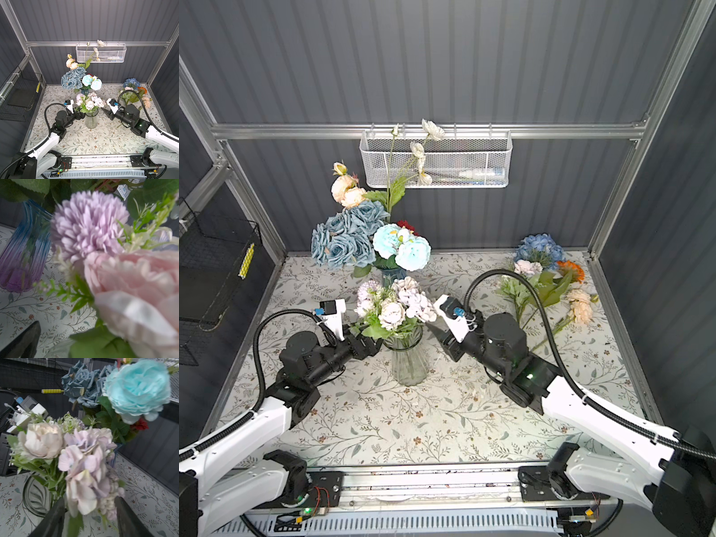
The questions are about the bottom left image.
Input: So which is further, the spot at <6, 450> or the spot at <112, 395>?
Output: The spot at <6, 450>.
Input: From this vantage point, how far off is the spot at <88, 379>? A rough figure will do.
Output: That's 0.23m.
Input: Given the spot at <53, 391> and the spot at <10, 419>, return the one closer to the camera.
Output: The spot at <10, 419> sits closer.
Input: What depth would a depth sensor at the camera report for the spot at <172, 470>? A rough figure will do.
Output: That's 0.48m.
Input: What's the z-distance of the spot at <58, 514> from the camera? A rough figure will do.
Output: Depth: 0.08m.
